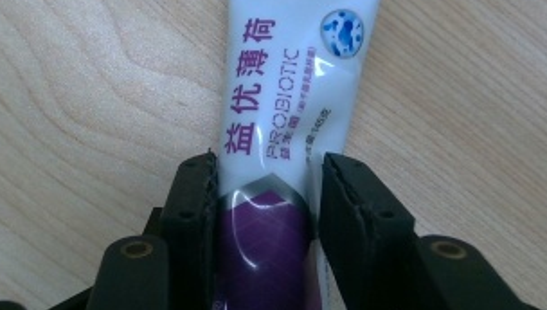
If I'm looking through this camera, how far away is the toothpaste tube located at (288, 107)? Round it. Spell it out.
Answer: Nine centimetres
From where the camera sits, does pixel (297, 112) lie nearer than pixel (504, 0)?
Answer: Yes
camera to pixel (260, 69) distance pls
Round it. Spell it out.
Answer: Nine centimetres
Camera-wise, pixel (265, 193) or pixel (130, 35), which is closer?
Answer: Pixel (265, 193)
How far away does pixel (265, 191) sit from the point where this was shot? Round it. Spell it out.
Answer: Eight centimetres
I'd like the distance from the camera to pixel (517, 258). Round it. Spell it out.
Answer: Thirteen centimetres
